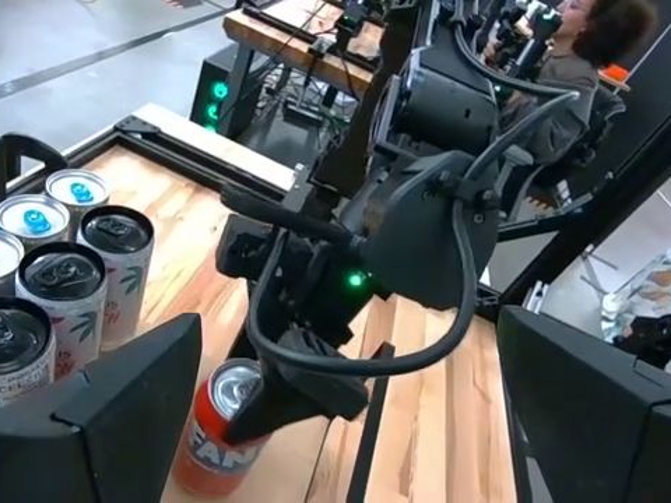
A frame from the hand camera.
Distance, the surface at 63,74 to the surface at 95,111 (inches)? 16 in
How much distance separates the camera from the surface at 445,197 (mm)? 228 mm
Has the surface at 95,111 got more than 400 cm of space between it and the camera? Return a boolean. false
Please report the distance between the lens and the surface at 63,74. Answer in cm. 250 cm
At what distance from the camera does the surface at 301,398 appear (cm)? 28 cm
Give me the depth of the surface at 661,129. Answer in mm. 593 mm
